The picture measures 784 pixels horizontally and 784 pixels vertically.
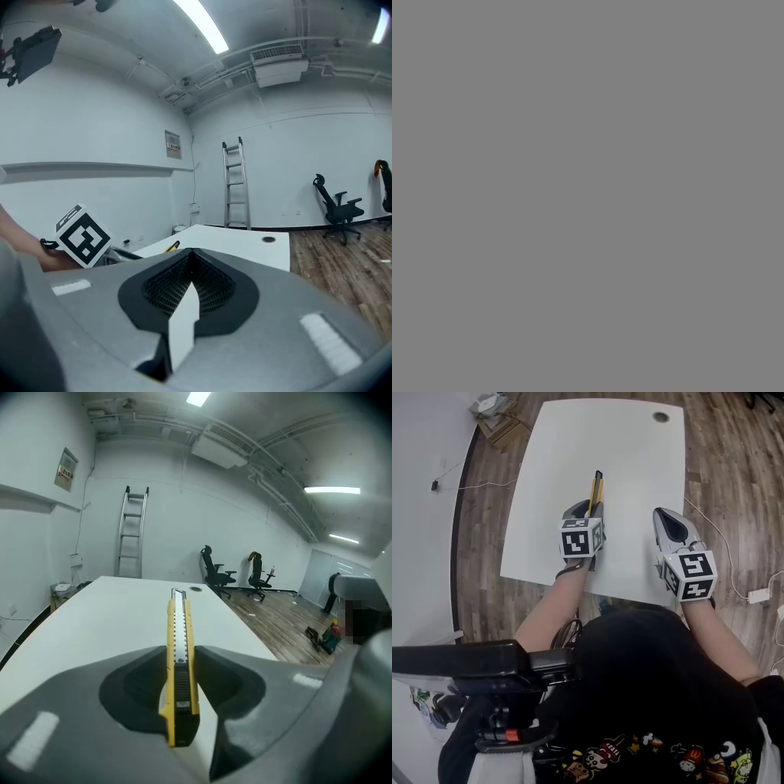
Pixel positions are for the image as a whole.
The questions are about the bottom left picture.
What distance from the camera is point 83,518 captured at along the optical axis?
125.5 centimetres

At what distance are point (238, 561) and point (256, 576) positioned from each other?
0.644m

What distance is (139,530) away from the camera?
5.906 feet

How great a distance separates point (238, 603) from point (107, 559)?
278.3 centimetres

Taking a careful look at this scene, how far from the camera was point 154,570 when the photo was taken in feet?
7.229

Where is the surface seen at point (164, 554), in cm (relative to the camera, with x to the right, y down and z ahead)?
(-61.7, -66.5, 217.5)

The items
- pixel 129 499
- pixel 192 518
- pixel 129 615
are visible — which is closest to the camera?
pixel 129 615

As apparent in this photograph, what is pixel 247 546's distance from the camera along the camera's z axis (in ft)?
9.480

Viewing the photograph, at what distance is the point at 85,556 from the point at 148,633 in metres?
2.334

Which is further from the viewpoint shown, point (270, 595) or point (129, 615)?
point (270, 595)

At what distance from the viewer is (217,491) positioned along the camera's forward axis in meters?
2.115

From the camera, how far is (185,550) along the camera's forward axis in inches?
91.76

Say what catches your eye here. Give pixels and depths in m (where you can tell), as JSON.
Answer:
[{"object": "ladder", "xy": [130, 531], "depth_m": 1.742}, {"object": "utility knife", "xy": [179, 660]}, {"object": "white table", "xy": [116, 615], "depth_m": 0.303}]

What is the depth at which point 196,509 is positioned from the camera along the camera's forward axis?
210.1 cm

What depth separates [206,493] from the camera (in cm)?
204.8

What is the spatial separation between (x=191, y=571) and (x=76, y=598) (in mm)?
2314

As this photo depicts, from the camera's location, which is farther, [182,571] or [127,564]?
[182,571]

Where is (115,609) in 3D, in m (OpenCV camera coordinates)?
(-0.267, 0.072, 0.329)
